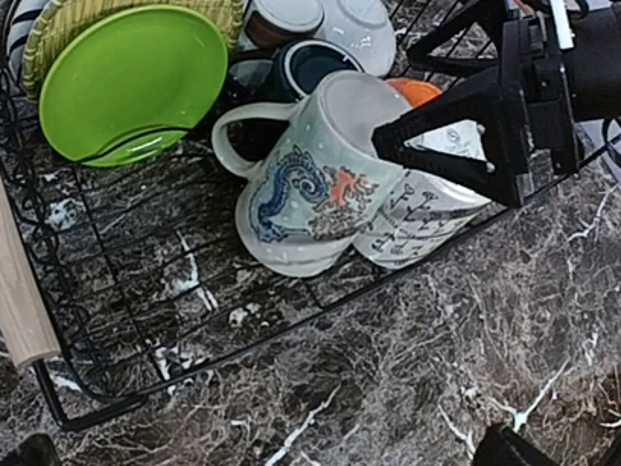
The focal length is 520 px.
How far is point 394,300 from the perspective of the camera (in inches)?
18.07

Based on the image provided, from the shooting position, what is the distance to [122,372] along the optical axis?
0.35 m

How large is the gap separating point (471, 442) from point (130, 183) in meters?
0.37

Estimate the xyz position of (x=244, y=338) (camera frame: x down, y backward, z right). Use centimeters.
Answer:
(8.1, -39.3, -5.0)

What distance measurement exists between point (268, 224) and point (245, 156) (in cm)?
7.9

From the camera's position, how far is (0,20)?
27.3cm

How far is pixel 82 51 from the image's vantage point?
302mm

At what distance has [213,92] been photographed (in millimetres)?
407

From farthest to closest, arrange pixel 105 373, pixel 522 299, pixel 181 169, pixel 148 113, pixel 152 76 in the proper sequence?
pixel 522 299 > pixel 181 169 > pixel 148 113 > pixel 152 76 > pixel 105 373

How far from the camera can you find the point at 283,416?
380 mm

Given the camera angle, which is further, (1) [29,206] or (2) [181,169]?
(2) [181,169]

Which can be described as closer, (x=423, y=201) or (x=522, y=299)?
(x=423, y=201)

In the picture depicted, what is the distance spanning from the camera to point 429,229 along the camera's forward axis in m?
0.37

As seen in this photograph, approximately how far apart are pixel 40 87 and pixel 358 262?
298 millimetres

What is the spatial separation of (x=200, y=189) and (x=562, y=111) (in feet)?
0.99

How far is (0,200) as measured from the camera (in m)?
0.17

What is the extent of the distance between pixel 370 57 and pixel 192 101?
18.3 centimetres

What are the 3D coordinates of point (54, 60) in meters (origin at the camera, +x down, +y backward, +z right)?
(-0.118, -0.315, -0.176)

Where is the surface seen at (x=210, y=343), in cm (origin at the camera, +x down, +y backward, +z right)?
(8.3, -38.2, -7.4)

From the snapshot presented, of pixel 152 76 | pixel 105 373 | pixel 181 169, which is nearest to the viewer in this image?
pixel 105 373

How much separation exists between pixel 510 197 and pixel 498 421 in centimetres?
30.3

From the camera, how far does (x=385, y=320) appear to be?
1.468 ft

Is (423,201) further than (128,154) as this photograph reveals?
No
